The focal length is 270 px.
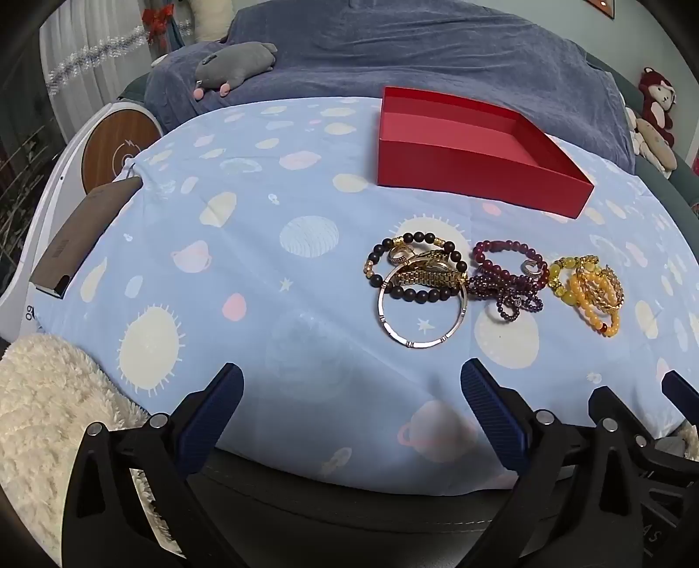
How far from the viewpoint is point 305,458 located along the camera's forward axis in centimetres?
11.4

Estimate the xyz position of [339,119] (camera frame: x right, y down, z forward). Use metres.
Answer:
(-0.017, -0.262, 0.371)

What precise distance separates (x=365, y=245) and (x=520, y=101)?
1.114 m

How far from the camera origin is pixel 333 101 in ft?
1.458

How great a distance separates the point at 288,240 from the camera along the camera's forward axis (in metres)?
0.204

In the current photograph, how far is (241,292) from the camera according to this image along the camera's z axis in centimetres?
17.4

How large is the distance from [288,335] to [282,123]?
14.49 inches

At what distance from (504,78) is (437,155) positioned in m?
1.202

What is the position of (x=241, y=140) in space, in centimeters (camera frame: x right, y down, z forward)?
(-16.3, -21.7, 34.0)

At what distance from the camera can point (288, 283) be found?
17.9 centimetres

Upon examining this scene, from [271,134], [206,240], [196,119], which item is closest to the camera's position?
[206,240]

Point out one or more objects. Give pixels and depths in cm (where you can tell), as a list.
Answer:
- silver bangle (422, 337)
- grey-brown flat box (83, 236)
- empty red box (476, 171): 21.3 cm
- wooden disc (118, 149)
- blue-covered sofa (415, 53)
- blue patterned cloth (262, 262): 19.0 cm

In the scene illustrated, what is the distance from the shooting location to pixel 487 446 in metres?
0.110

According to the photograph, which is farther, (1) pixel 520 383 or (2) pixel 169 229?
(2) pixel 169 229

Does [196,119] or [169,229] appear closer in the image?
[169,229]

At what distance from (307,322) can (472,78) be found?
4.222 feet

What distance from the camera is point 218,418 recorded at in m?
0.081

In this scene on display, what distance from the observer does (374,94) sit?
29.78 inches
